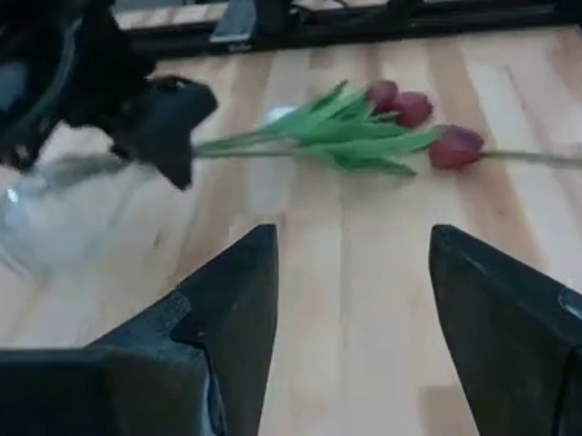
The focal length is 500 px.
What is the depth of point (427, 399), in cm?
27.3
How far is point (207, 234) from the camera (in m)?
0.394
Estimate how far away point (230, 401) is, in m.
0.069
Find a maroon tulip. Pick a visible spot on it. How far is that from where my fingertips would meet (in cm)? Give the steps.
Where the fingertips would meet: at (354, 250), depth: about 11.0 cm
Maroon tulip: at (454, 150), depth: about 41.5 cm
Forward = object depth - fingertip depth = 41.5 - 11.0 = 30.5 cm
Right of the fingertips: about 11.2 cm
Down from the fingertips: about -3.0 cm
Straight-line distance = sqrt(forward^2 + right^2 + down^2) = sqrt(30.5^2 + 11.2^2 + (-3.0)^2) = 32.6 cm
